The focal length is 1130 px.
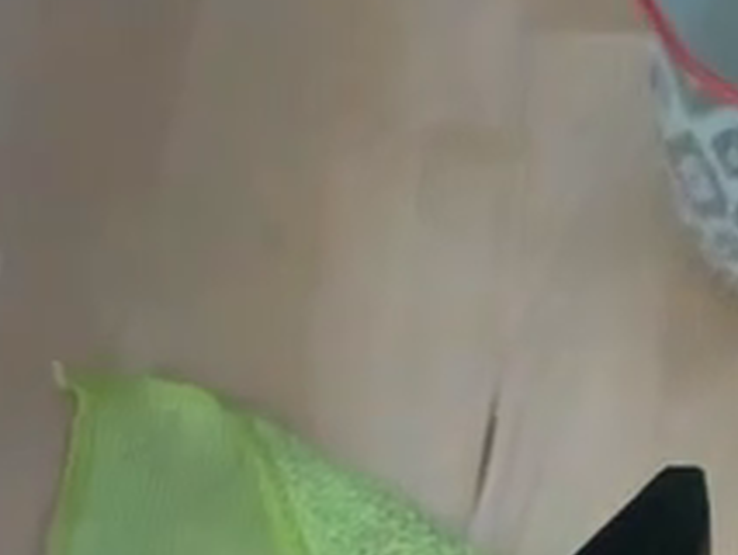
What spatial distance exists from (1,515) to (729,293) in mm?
188

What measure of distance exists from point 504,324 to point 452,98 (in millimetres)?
70

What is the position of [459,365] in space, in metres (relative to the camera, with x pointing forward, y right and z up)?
(0.286, 0.023, -0.022)

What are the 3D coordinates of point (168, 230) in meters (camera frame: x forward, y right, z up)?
(0.323, -0.051, 0.012)

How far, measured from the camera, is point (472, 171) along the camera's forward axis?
0.308m

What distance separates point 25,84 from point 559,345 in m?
0.174

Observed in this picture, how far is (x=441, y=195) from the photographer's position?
307 millimetres

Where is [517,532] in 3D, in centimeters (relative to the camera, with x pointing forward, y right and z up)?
(26.5, 3.5, -6.1)

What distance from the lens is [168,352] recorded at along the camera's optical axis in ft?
1.009

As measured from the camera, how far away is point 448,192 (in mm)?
307

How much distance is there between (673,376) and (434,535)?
7.0 centimetres

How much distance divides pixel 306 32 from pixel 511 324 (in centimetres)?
11.0

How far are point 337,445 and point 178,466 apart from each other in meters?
0.038

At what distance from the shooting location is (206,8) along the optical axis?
351mm

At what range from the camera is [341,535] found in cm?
26.2

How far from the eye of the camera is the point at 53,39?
0.358 m

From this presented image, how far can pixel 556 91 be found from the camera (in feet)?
1.021

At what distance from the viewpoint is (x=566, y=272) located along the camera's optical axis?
28.9cm
